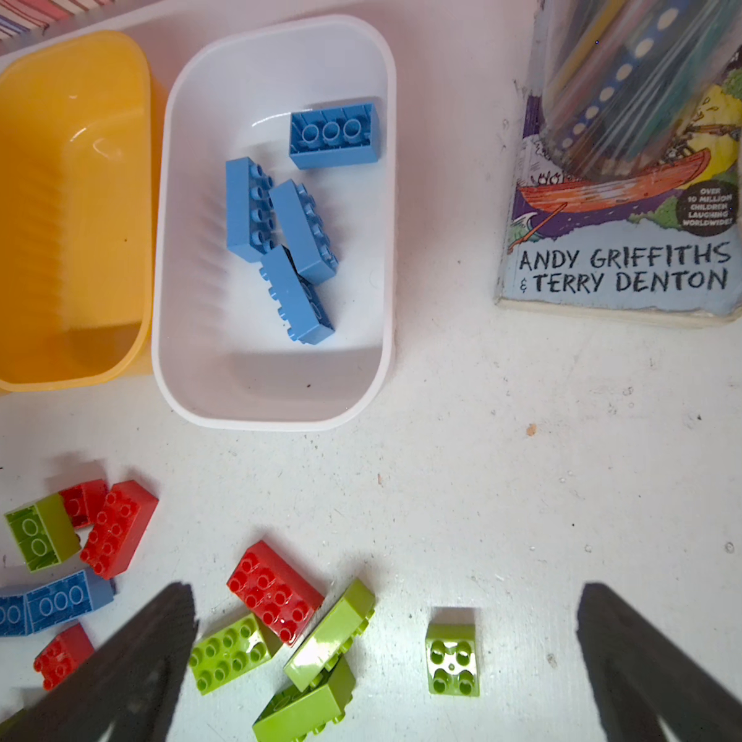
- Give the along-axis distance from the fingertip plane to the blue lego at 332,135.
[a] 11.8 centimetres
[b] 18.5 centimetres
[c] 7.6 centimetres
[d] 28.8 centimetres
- [d]
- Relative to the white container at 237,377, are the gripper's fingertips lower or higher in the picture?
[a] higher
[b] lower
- [b]
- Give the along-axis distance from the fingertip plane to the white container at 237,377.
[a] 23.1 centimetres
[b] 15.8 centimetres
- [a]
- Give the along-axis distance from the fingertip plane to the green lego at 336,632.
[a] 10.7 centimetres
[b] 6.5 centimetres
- [a]
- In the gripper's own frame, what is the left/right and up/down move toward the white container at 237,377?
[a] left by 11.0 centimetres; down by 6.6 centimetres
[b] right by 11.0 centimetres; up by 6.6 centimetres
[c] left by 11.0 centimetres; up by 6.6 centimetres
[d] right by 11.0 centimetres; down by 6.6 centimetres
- [a]
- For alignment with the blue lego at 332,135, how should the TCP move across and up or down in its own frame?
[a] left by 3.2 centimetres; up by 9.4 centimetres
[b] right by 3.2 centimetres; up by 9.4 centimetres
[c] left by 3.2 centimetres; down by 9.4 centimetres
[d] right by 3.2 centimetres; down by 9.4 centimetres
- [a]
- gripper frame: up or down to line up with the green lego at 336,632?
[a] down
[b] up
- [a]
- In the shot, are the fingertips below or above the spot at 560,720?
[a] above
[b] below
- [a]
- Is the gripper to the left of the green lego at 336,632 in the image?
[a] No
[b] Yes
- [a]
